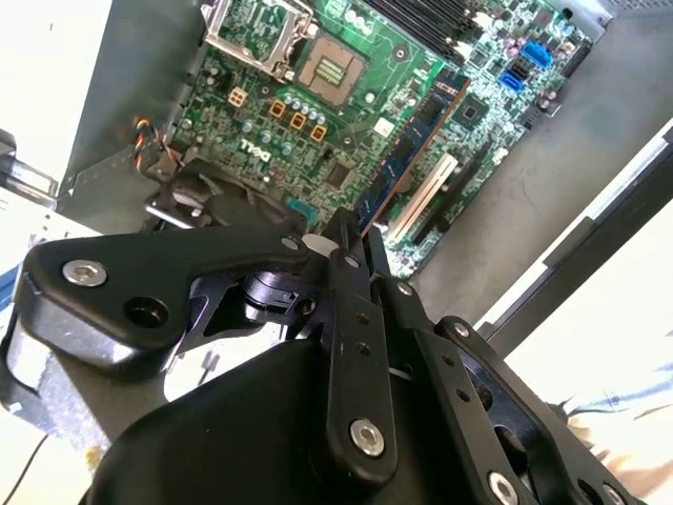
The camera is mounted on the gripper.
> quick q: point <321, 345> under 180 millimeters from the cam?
yep
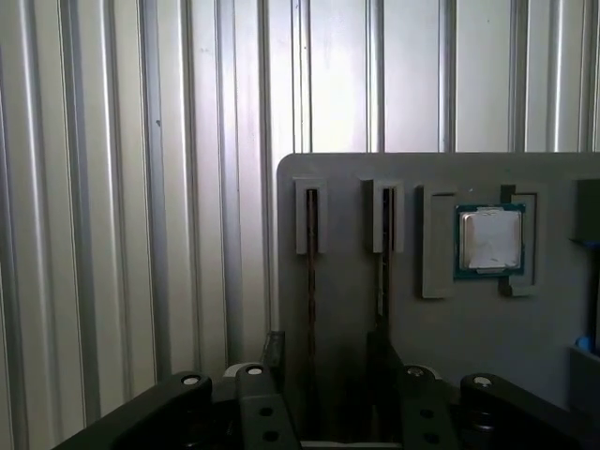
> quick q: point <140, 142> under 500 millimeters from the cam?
yep
